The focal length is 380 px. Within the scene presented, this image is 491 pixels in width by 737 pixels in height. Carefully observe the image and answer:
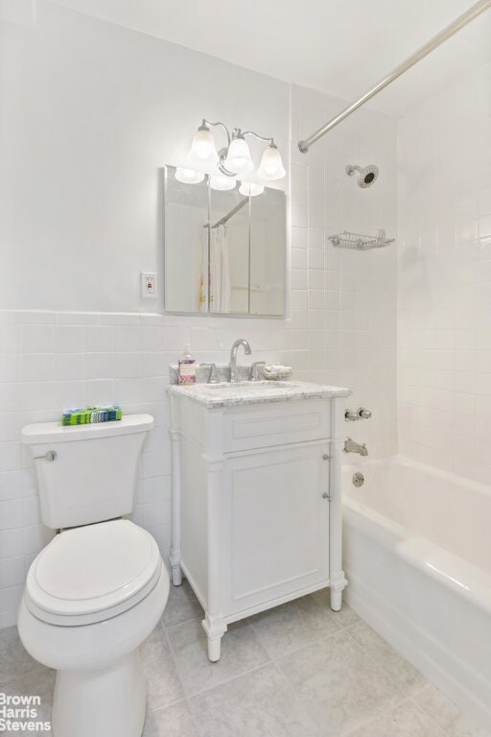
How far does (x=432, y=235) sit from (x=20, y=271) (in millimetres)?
1979

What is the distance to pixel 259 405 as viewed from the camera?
1.28m

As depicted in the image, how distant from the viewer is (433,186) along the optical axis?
201cm

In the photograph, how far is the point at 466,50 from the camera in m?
1.69

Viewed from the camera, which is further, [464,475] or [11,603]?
[464,475]

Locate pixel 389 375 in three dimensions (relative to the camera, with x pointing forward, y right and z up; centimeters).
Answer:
(224, 86, -4)

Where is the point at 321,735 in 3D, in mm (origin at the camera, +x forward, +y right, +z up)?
(1021, 206, -993)

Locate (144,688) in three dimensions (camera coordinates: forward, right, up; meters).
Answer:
(1.09, -0.29, -0.92)

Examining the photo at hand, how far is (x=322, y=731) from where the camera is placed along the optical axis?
103 cm

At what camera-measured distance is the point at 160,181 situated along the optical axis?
5.26ft

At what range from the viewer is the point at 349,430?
6.89ft

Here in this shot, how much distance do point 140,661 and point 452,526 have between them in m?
1.46

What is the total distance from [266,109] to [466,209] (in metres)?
1.10

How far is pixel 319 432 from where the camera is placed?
1420 millimetres

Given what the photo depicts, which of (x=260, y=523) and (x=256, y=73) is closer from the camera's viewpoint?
(x=260, y=523)

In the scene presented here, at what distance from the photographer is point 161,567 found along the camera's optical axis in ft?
3.55

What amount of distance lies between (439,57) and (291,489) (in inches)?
80.3

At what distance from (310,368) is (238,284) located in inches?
22.9

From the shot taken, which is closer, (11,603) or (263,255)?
(11,603)

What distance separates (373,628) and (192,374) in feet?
3.92

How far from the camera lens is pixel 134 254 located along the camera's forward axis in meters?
1.57
